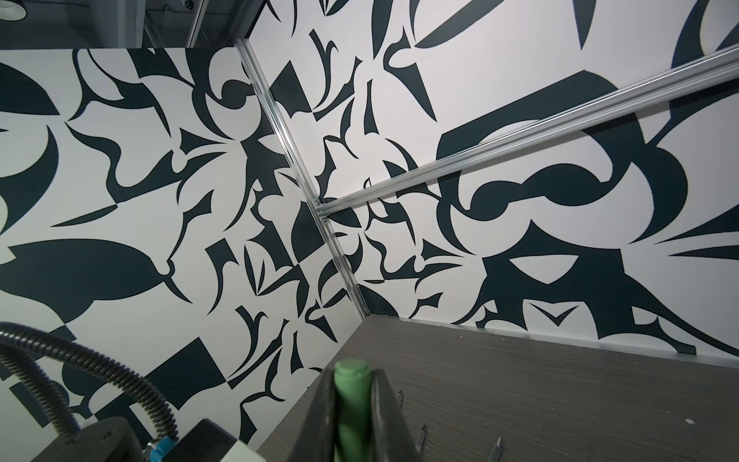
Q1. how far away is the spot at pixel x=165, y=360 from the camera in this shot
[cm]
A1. 59.6

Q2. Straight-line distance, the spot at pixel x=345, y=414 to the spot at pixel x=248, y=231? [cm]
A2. 74.1

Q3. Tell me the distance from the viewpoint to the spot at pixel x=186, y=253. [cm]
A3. 64.6

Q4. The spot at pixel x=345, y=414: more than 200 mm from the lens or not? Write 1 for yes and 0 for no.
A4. 0

